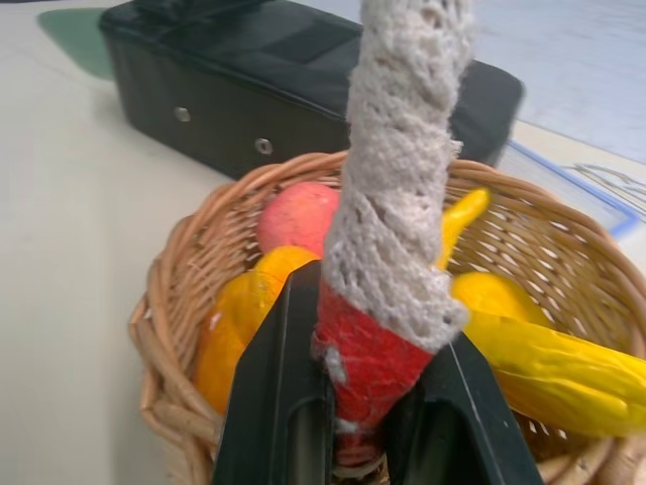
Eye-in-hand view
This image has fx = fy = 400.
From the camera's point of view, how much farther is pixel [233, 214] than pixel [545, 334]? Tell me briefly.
It's 5.5 cm deeper.
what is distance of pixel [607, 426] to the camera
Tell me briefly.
The camera is 12.3 cm from pixel [607, 426].
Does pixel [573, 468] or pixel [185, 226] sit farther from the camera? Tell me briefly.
Pixel [185, 226] is deeper.
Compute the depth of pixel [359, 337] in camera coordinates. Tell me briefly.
The camera is 5.6 cm from pixel [359, 337].
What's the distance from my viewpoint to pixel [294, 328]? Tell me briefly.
I'd say 6.7 cm.
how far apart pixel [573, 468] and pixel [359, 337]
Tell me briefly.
About 11.7 cm apart.
